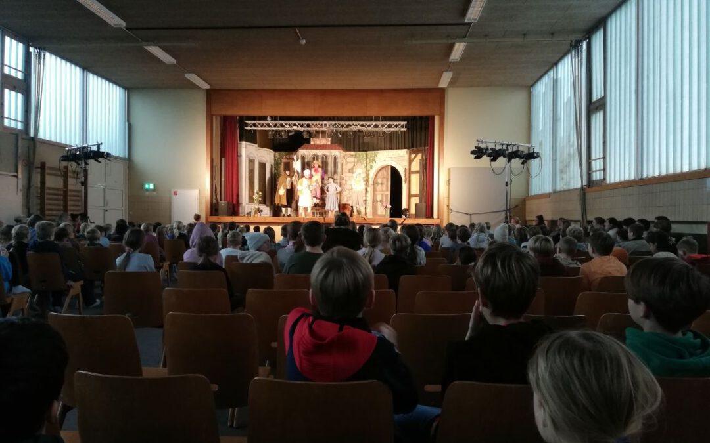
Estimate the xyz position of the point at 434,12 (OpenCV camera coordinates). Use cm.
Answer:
(154, -403, 1003)

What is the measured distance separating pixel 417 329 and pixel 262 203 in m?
16.7

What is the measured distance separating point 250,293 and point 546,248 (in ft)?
7.45

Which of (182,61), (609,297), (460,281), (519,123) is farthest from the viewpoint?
(519,123)

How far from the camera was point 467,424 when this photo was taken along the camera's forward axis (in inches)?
52.2

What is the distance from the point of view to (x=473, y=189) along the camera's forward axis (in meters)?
15.4

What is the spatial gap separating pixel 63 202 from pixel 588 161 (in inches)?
480

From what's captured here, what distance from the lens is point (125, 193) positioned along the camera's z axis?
1580 centimetres

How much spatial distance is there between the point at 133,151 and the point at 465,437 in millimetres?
16533

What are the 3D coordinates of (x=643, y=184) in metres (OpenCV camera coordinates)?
(4.84, -0.63, 8.74)

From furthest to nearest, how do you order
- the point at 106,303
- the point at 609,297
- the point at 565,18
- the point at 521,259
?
the point at 565,18 > the point at 106,303 > the point at 609,297 > the point at 521,259

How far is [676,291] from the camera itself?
5.03 feet

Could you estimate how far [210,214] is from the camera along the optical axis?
52.1 ft

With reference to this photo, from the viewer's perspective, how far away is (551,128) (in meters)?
13.7

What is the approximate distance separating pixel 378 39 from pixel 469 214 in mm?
6141

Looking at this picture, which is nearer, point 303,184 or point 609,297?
point 609,297

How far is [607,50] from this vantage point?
10438 mm

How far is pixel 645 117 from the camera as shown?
29.1 feet

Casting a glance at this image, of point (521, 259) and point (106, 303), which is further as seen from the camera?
point (106, 303)

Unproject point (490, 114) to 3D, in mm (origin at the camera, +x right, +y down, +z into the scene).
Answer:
(4006, -3178, 15469)

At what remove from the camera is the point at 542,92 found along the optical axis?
47.4 ft

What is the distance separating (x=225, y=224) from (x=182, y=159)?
17.8 feet

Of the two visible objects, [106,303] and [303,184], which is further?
[303,184]
